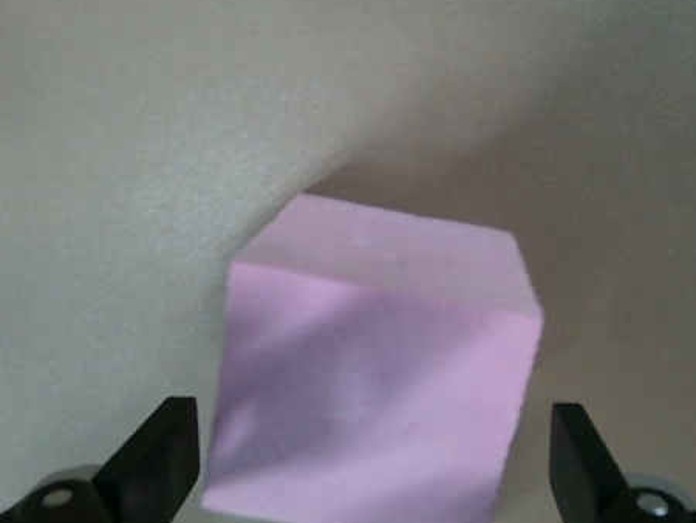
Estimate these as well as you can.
- Could you estimate how far the pink block at (382,327) is from the fingertips of the gripper in cm? Tell me briefly.
- 5.9 cm, roughly.
